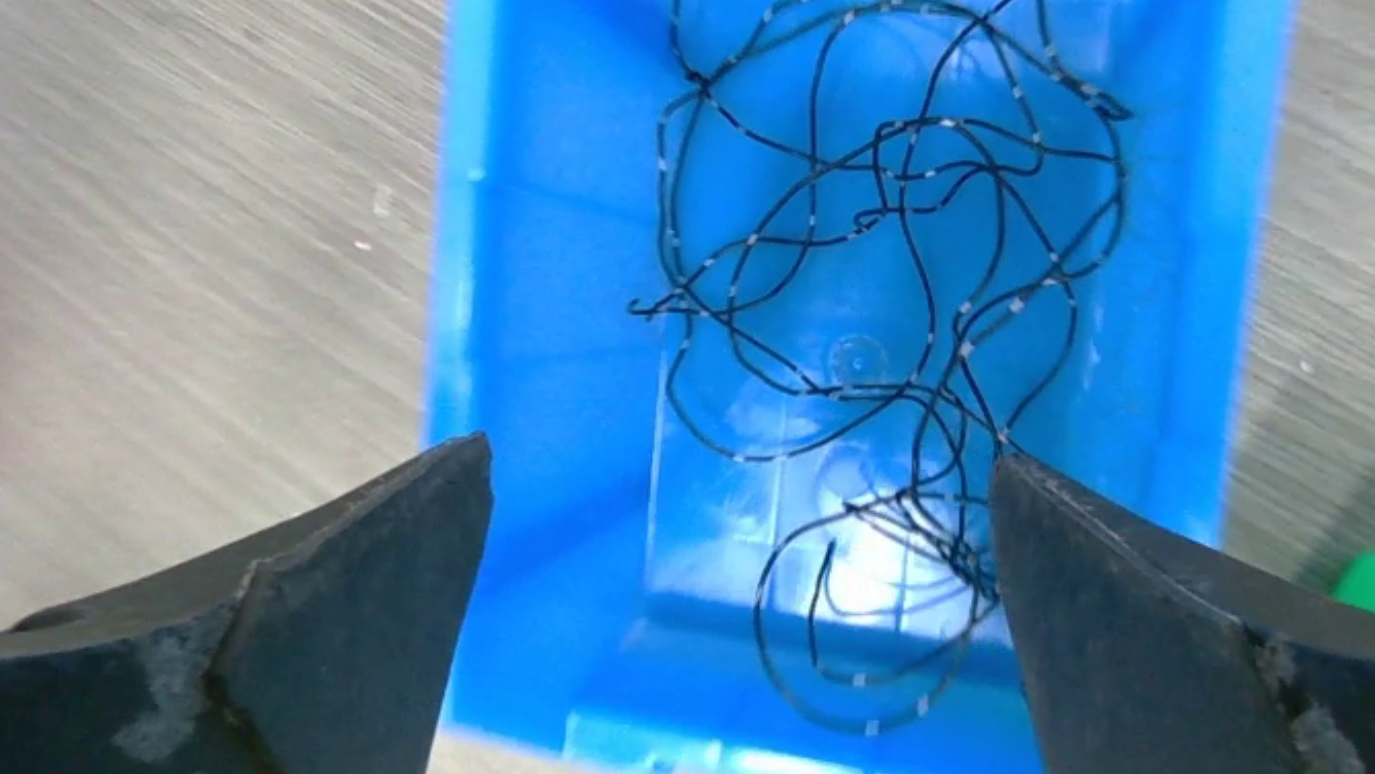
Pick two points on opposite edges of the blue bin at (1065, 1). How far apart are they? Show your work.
True span ≈ 15.6 cm
Edges: (430, 307), (1237, 365)
Apparent span = √((1237 - 430)² + (365 - 307)²) = 809 px
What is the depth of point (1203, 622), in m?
0.080
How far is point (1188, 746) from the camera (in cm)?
8.3
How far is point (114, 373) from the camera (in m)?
0.341
